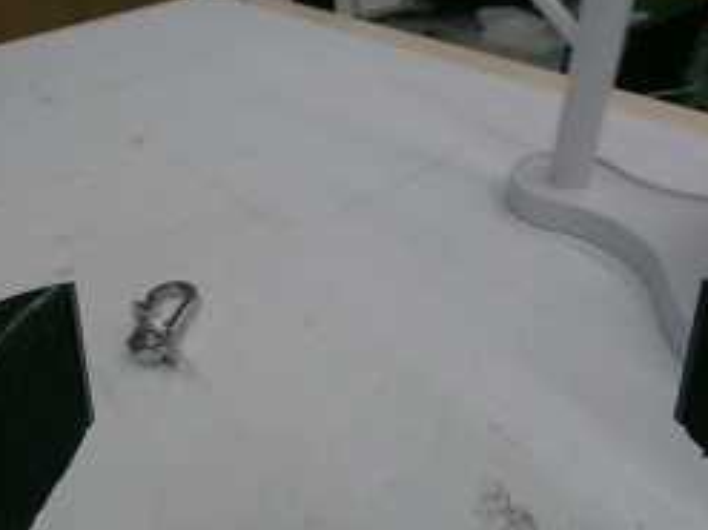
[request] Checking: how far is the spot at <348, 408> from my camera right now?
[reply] 22.4cm
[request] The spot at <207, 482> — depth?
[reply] 20.0cm
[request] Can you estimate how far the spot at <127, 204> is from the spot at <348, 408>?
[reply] 19.1cm
